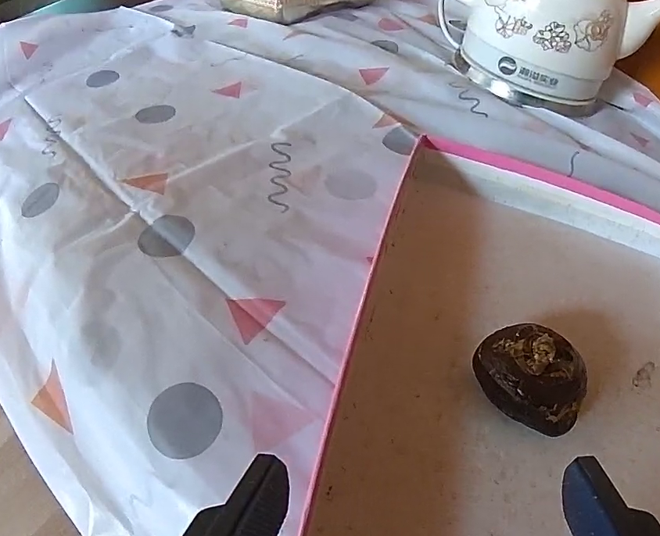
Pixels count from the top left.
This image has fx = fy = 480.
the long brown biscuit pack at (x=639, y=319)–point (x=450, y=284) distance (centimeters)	not in frame
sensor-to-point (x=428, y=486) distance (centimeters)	15.7
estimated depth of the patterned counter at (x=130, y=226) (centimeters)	24.1
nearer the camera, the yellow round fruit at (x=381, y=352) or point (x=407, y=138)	not visible
